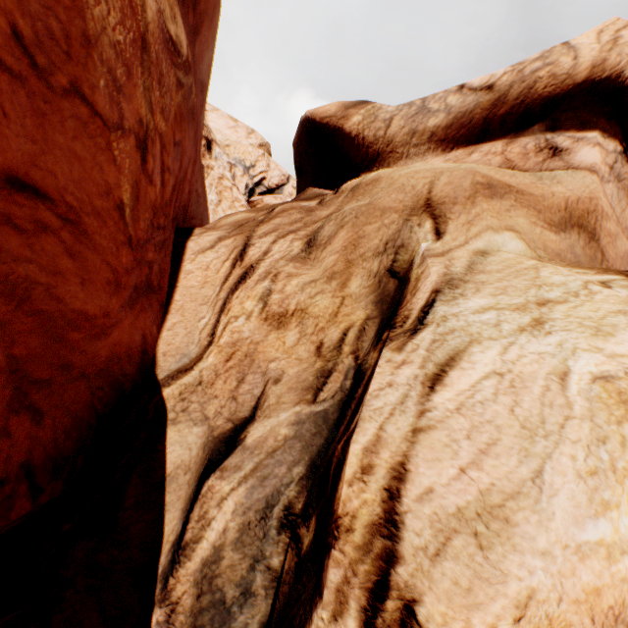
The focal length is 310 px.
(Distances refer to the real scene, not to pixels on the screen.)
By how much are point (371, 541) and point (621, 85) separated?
24.9 feet

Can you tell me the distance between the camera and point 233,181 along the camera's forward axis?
3409 cm

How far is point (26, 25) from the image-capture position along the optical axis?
216 cm

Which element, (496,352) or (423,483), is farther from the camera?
(496,352)

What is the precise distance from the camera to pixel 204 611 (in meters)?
3.23

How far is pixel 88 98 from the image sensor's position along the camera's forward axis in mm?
2748

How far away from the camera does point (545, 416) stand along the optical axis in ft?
7.29

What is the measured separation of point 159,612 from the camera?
3.34 m

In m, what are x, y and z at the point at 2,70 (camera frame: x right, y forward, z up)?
(-2.03, 2.04, 1.59)

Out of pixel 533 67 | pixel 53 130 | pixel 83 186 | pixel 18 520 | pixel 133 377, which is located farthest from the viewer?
pixel 533 67

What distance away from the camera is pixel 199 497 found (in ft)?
12.2

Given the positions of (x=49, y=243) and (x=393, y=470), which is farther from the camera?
(x=49, y=243)

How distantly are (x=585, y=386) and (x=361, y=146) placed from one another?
5893 millimetres

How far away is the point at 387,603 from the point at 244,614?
7.74 ft

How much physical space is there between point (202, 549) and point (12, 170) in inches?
154

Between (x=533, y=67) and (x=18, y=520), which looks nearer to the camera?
(x=18, y=520)

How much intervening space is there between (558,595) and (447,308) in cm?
216

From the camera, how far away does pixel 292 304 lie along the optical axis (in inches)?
181

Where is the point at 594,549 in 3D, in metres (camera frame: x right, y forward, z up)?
(1.65, 1.85, -1.39)

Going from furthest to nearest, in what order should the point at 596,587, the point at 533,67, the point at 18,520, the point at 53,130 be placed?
the point at 533,67 > the point at 18,520 > the point at 53,130 > the point at 596,587

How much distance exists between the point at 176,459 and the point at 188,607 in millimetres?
1522

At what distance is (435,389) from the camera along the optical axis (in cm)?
252

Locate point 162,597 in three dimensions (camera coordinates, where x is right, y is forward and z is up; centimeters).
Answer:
(-164, 339, -305)
